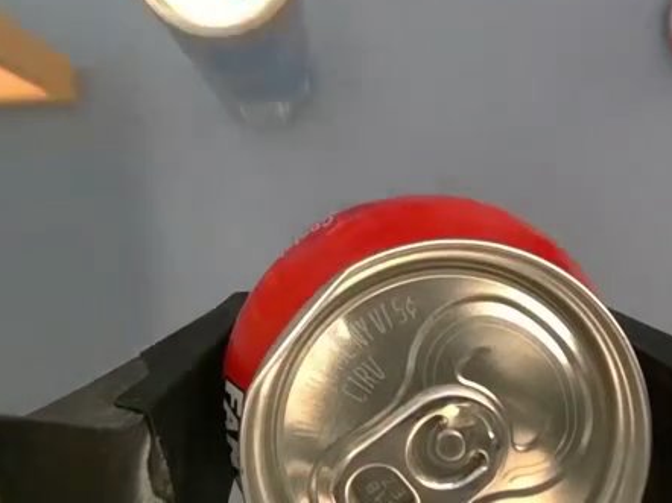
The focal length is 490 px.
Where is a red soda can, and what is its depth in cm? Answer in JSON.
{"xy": [446, 382], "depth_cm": 7.2}
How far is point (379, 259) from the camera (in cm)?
7.1
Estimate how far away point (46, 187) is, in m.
0.277
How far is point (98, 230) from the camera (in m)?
0.278
